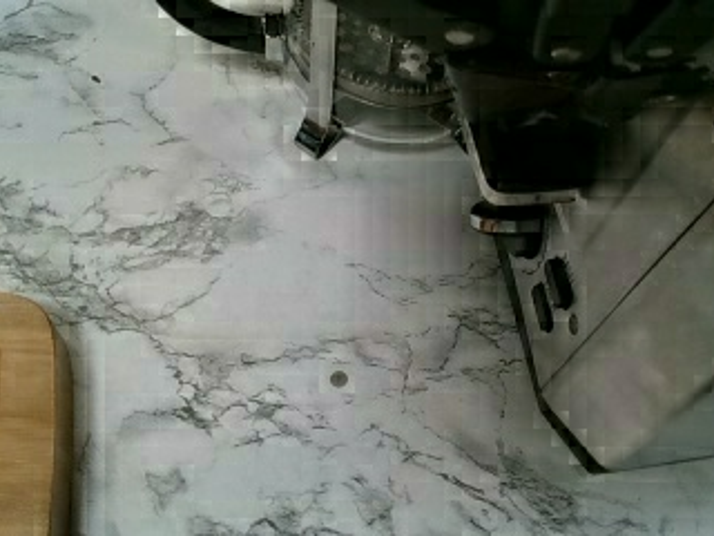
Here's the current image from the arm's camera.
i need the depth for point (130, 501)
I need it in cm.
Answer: The camera is 22.3 cm from point (130, 501).
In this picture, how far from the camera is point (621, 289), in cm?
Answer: Somewhere near 16.9 cm.
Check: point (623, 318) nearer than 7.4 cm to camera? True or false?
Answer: False.
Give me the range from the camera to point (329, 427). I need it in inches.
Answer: 9.4 in, roughly.
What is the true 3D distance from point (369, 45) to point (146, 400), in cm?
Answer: I'd say 15.1 cm.
